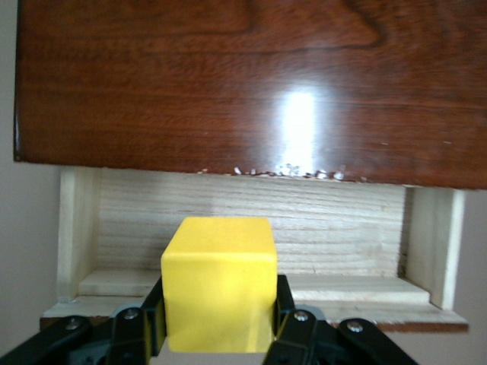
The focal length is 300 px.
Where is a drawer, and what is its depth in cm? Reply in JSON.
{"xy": [255, 199], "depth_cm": 27.5}
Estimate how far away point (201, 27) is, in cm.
18.1
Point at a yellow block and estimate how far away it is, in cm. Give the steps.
Position in the image: (218, 282)
Edges: (162, 284), (277, 284)
Size in pixels = 277 − 162 = 115 px
True size ≈ 4.9 cm
Distance from the camera = focal length × true size ÷ size in pixels = 300 × 4.9 ÷ 115 = 12.8 cm
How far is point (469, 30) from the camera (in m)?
0.199
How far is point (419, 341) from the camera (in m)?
0.335
